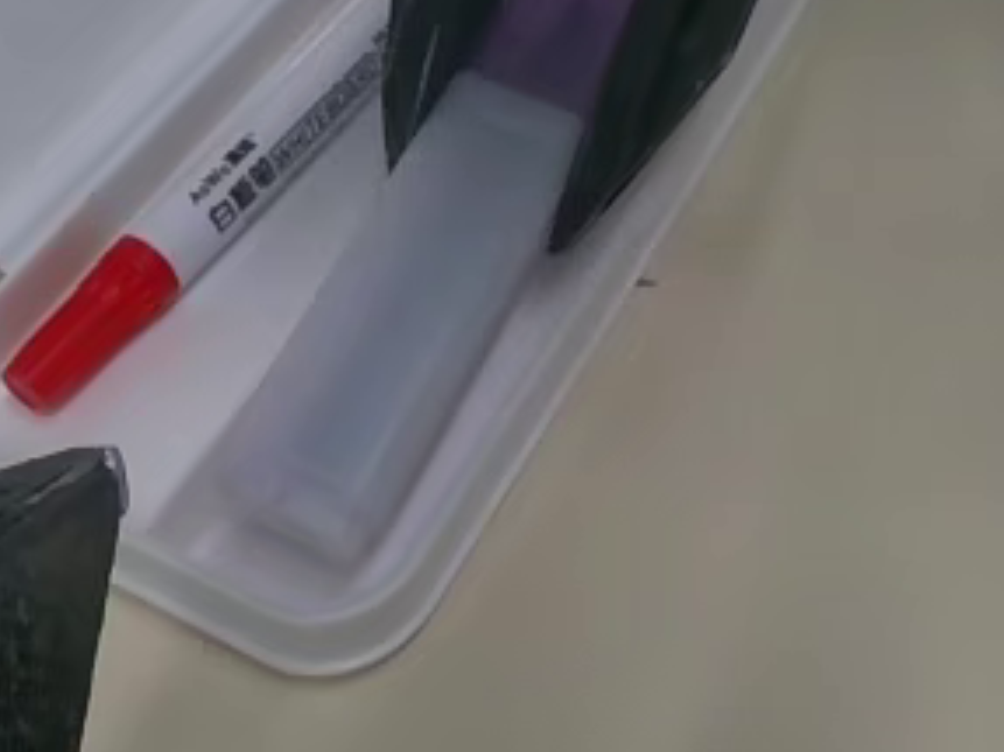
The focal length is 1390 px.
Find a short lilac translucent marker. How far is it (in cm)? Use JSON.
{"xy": [323, 456], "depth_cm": 21.6}
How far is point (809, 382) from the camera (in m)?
0.227
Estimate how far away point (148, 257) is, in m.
0.232
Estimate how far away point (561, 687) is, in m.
0.198
